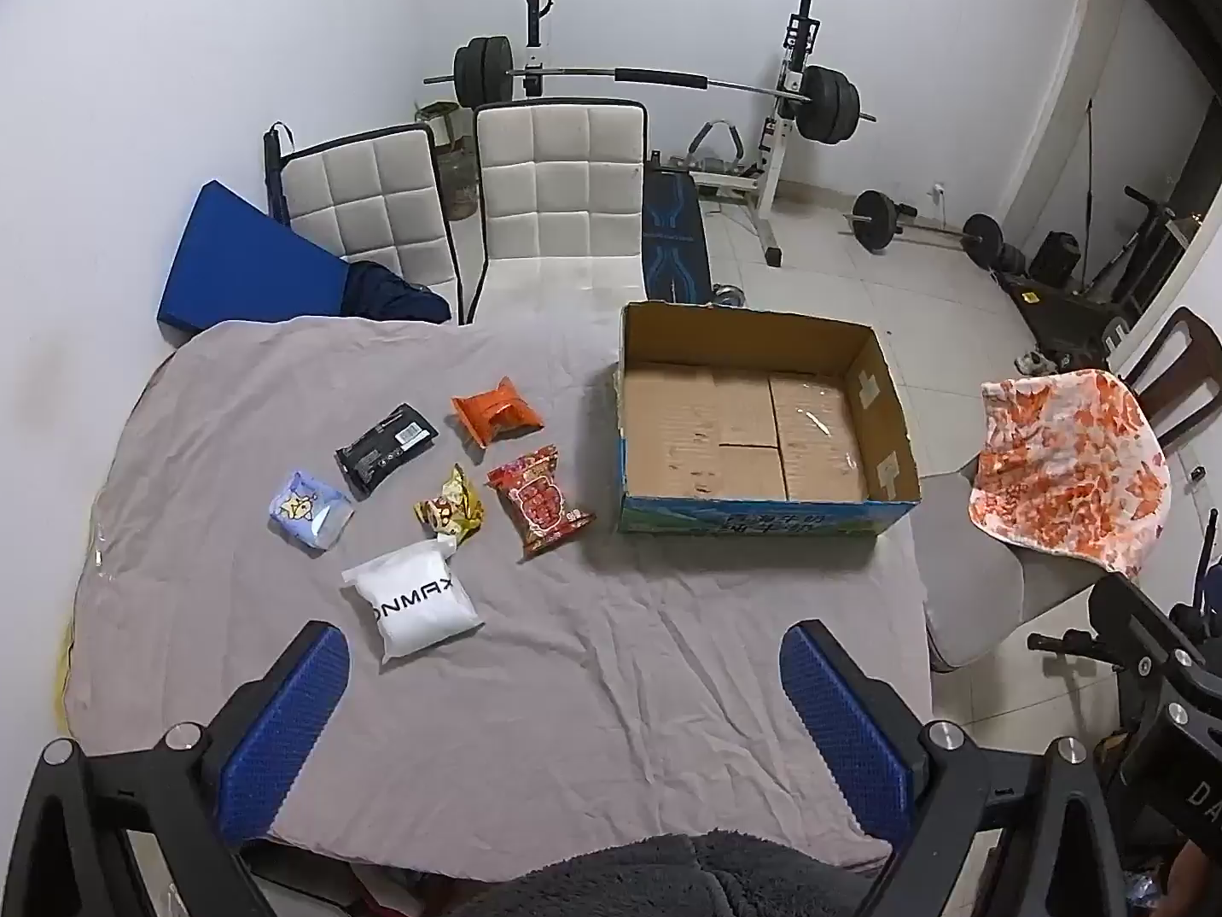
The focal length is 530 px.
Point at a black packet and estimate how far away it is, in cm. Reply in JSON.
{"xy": [405, 435], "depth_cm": 62.5}
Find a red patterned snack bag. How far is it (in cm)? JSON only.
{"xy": [528, 485], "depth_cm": 57.8}
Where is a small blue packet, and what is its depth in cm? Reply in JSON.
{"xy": [311, 511], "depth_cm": 56.4}
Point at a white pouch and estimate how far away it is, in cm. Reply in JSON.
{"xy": [420, 604], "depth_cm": 48.4}
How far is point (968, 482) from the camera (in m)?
0.915
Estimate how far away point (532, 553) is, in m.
0.560
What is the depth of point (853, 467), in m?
0.597
